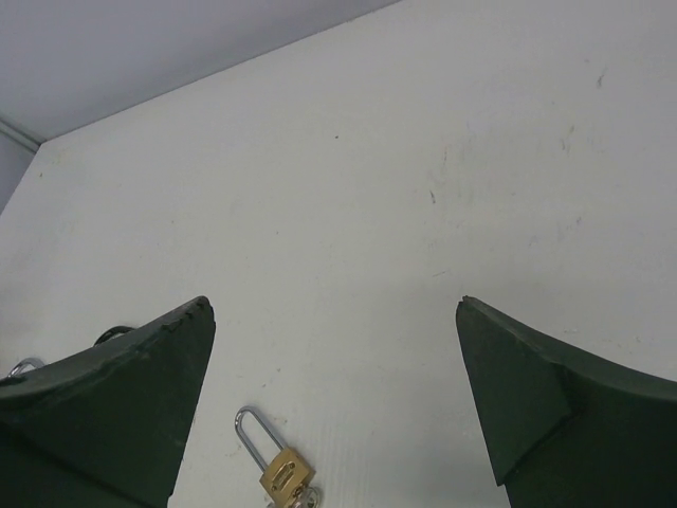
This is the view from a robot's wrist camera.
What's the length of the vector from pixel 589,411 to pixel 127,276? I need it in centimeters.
49.4
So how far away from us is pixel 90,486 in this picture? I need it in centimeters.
7.7
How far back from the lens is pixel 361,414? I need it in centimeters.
27.6
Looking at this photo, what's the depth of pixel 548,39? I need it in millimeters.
350
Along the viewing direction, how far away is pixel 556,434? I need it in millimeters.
82
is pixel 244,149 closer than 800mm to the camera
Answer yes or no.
yes
